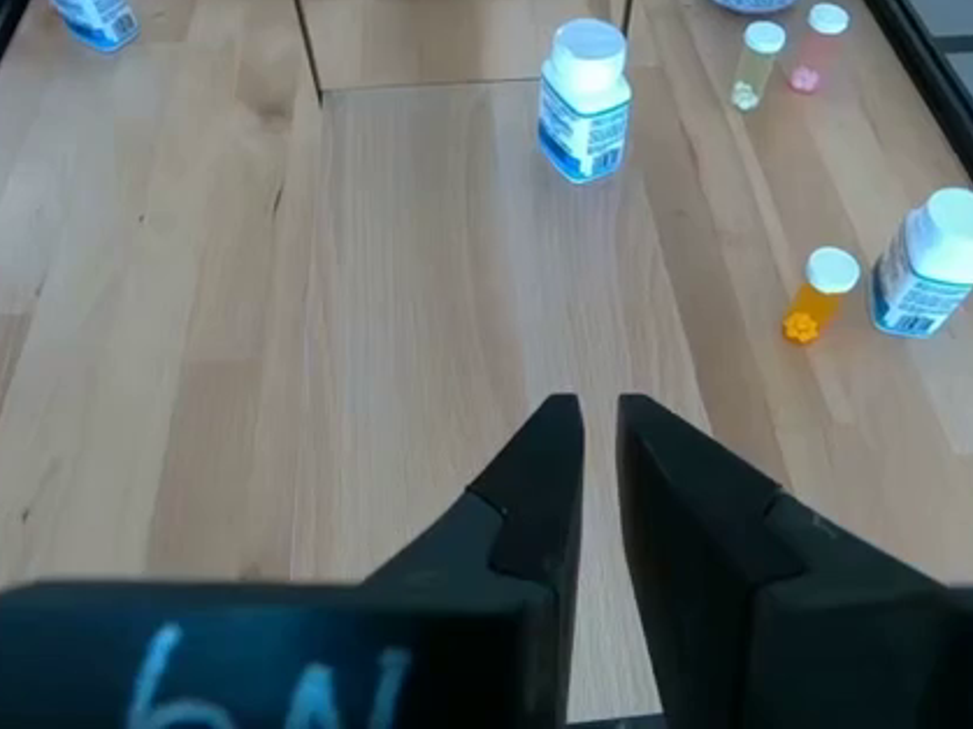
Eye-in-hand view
> Estimate the left/right move needed to align the gripper with the small white-capped bottle seen at column 927, row 268. (in millimetres) A rough figure will do. Write numbers in words.
Right two hundred twelve millimetres
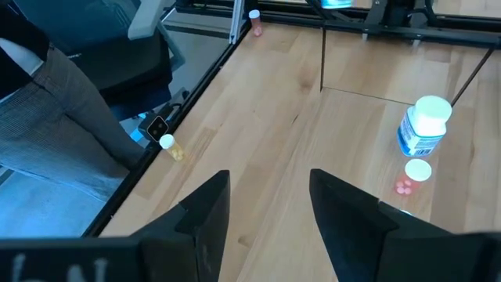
> Estimate the left/right move needed to align the gripper with the small pink bottle seen at column 416, row 175. (in millimetres) A rough figure will do. Write numbers in words.
Right one hundred eighty-eight millimetres
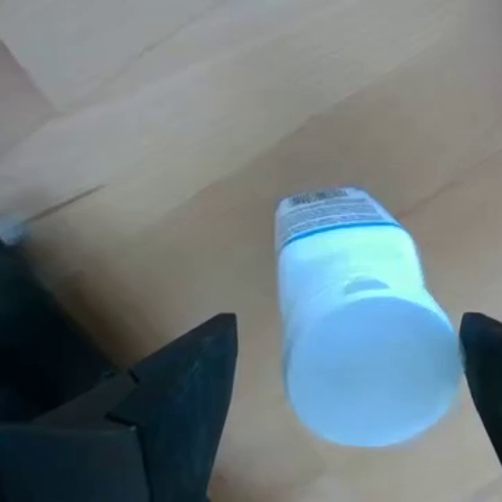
> Estimate the left/right move needed to align the gripper with the bottle seen at column 373, row 354. (in millimetres) A rough figure will do. Write numbers in words.
Right four millimetres
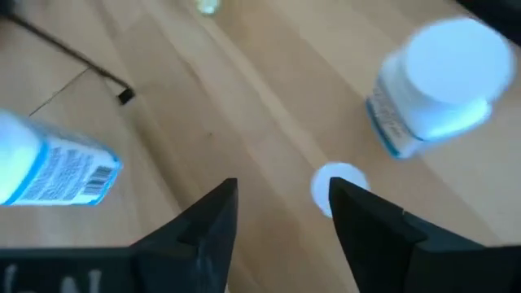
> Estimate the left/right move needed to align the gripper with the small white-capped bottle seen at column 445, row 76. (in millimetres) A rough figure will do. Write numbers in words.
Right sixty-six millimetres
